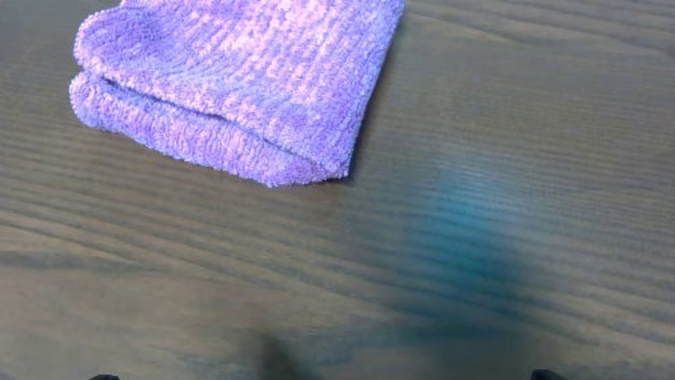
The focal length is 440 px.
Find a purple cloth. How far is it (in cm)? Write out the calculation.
Pixel: (230, 80)
Edge pixels: (71, 93), (370, 93)
Size in pixels = 370 - 71 = 299 px
Actual size: about 15.1 cm
Distance from the camera = focal length * actual size / size in pixels = 440 * 15.1 / 299 = 22.2 cm
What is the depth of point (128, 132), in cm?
22.3
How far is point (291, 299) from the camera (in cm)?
18.9
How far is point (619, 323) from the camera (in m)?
0.177
